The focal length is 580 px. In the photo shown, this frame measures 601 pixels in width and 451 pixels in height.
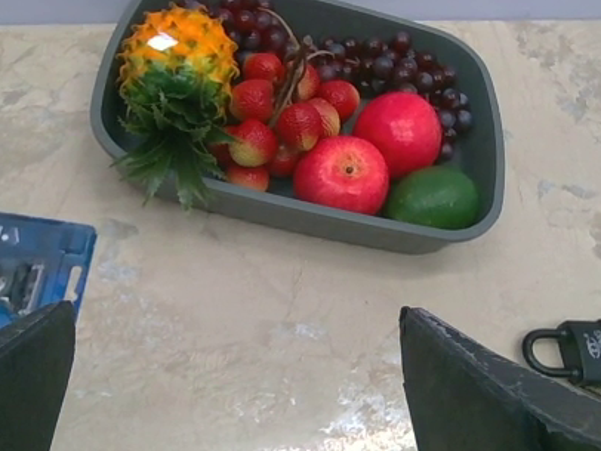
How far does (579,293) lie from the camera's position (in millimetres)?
543

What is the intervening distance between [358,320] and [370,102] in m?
0.193

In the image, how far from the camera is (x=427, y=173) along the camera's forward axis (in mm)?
492

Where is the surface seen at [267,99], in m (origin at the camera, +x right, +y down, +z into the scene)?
(-0.028, -0.104, 0.478)

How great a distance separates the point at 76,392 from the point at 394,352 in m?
0.243

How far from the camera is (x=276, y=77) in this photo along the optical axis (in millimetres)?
514

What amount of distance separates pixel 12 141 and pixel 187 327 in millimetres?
227

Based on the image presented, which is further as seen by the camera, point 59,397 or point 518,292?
point 518,292

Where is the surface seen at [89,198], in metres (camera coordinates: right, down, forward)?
(-0.177, -0.022, 0.473)

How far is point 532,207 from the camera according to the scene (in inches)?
23.03

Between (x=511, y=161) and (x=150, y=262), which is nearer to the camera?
(x=150, y=262)

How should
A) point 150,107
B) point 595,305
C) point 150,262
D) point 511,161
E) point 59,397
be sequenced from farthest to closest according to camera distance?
point 511,161 > point 595,305 > point 150,262 > point 150,107 > point 59,397

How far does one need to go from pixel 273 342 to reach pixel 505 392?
367mm

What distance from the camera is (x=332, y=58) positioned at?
57.2cm

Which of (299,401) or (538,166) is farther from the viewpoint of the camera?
(538,166)

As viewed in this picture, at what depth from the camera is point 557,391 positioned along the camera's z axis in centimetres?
9.4

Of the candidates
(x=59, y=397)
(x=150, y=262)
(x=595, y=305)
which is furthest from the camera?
(x=595, y=305)

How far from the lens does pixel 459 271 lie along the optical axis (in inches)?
20.62

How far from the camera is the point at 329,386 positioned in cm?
44.0

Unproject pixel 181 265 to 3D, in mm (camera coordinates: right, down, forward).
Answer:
(-96, 32, 462)

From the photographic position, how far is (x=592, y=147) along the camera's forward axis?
2.146 feet

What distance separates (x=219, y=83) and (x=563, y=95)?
0.439 meters

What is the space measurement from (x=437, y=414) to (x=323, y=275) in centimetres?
37.1
